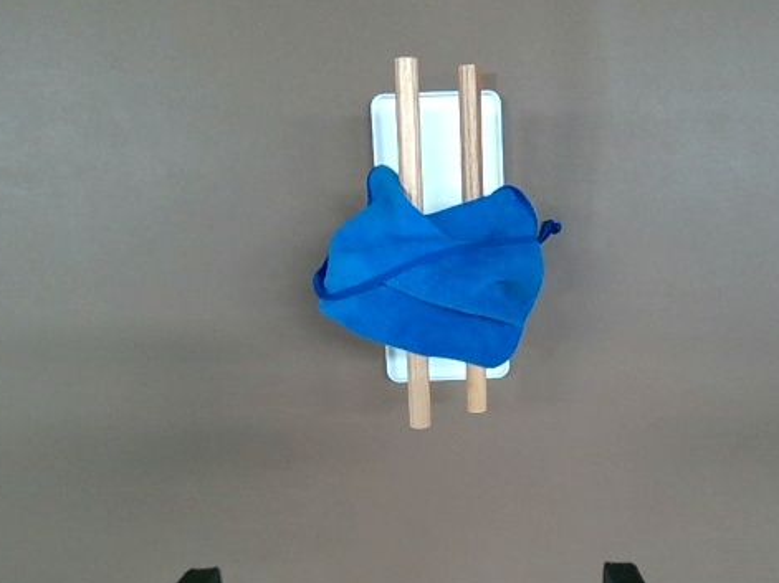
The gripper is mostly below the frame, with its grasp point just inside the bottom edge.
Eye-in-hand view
Which way, up or down in the wrist camera picture, should the jaws move so they point straight at the towel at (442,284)?
up
Robot, how far forward along the gripper's axis is the towel from your fingertips? (Unit: centimetres)
around 24.3cm
How far does the towel sit to either side of the jaws? (Unit: centimetres)
right: 0.1cm
